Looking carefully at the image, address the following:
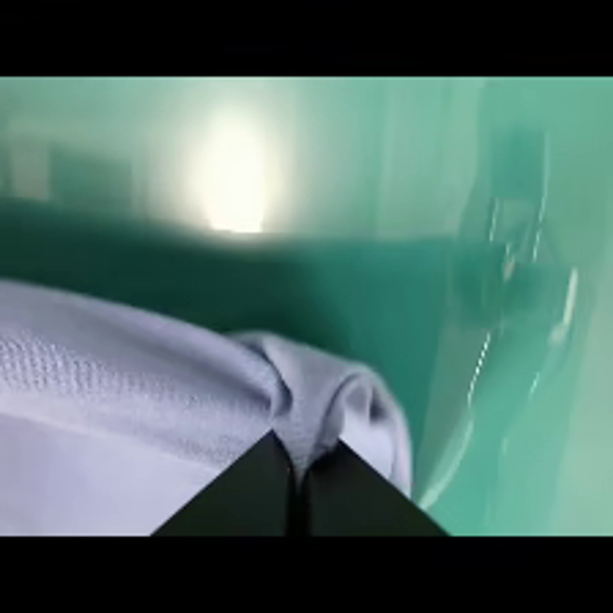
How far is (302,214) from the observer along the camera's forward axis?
9.96 inches

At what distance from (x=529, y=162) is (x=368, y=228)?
0.065 metres

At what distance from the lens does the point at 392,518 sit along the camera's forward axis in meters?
0.111

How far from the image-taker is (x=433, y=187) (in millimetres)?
247

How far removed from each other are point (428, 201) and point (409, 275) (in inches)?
1.21

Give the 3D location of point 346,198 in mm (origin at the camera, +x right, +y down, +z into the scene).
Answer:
(32, -57, 250)

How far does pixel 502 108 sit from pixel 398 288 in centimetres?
7.8

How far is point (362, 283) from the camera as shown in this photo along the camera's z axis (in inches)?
10.25

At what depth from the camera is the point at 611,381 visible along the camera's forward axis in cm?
25.8

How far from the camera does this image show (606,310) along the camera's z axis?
0.250 meters

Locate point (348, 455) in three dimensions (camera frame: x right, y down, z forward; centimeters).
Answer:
(1.8, 2.6, 14.0)

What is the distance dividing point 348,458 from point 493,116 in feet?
0.532

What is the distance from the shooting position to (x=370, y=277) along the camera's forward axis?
0.260 metres

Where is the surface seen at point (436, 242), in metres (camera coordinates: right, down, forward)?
(0.069, -0.040, 0.255)

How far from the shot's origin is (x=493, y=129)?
0.779 ft

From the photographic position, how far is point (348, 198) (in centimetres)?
25.0

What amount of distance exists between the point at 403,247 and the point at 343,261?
0.025m

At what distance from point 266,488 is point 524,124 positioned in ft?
0.612
